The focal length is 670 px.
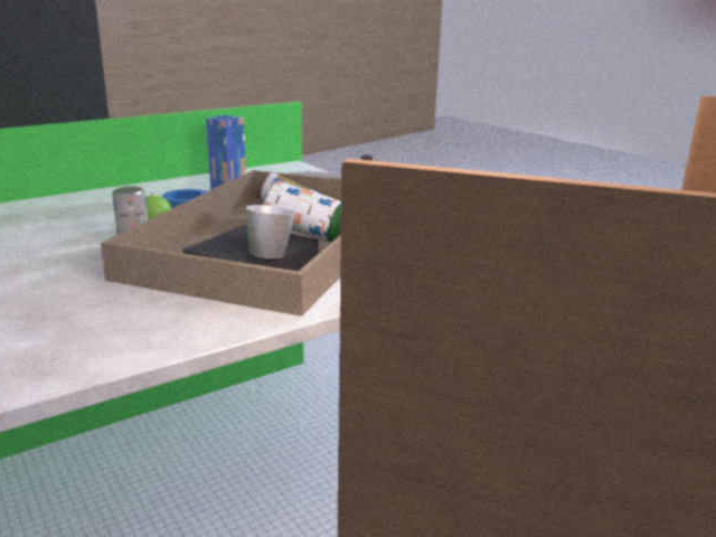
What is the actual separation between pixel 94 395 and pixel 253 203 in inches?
34.40

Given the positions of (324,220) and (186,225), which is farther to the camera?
(186,225)

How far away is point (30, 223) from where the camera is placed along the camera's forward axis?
5.023ft

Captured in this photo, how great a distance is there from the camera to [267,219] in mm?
1156

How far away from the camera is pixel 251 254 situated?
1195 mm

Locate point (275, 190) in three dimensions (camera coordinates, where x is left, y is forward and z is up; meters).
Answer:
(0.158, 1.286, 0.149)

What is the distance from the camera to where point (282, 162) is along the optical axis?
212.7cm

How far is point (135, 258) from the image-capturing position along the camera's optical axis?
1.185 m

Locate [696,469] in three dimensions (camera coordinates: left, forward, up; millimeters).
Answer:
(-292, 600, -174)

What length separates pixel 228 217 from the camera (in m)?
1.586

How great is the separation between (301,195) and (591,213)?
31.11 inches

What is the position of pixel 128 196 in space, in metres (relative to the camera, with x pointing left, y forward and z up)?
(0.463, 1.332, 0.146)

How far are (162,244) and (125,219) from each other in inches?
3.49

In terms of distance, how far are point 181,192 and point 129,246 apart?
471 millimetres

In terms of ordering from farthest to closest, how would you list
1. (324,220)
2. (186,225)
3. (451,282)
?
1. (186,225)
2. (324,220)
3. (451,282)

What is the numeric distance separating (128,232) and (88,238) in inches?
9.25

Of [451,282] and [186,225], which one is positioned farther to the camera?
[186,225]

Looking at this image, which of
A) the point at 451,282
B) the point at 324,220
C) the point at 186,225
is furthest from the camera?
the point at 186,225

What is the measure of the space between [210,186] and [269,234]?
2.252 feet

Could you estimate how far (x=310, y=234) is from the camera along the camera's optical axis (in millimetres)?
1288

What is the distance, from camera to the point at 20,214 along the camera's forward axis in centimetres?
159.2

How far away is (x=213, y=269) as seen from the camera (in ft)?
3.726
